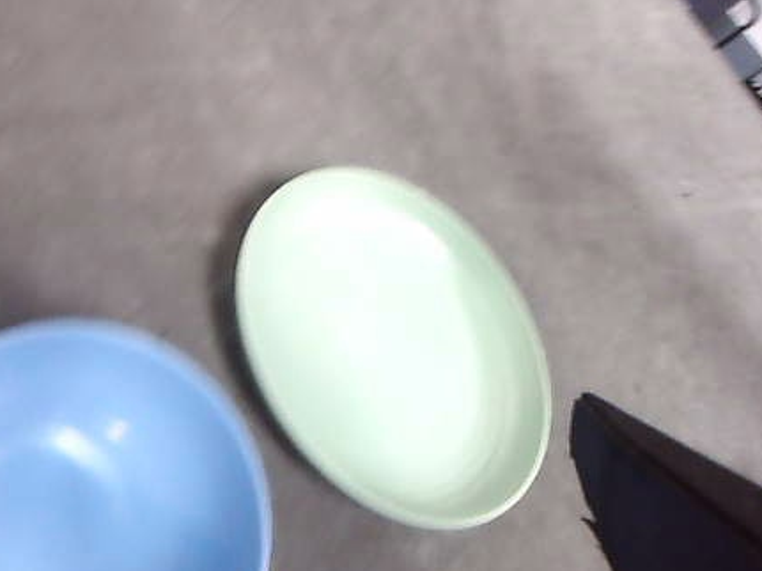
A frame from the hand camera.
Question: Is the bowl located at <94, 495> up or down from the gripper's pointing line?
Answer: down

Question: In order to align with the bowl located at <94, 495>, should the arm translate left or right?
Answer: left

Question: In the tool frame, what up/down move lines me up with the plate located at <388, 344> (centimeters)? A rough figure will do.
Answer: down 14 centimeters

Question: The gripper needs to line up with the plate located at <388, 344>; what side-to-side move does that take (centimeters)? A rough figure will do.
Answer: right 6 centimeters

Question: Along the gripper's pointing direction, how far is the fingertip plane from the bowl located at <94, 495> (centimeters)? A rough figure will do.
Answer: 16 centimeters

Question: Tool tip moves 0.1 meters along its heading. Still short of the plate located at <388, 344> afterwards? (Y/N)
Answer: Y

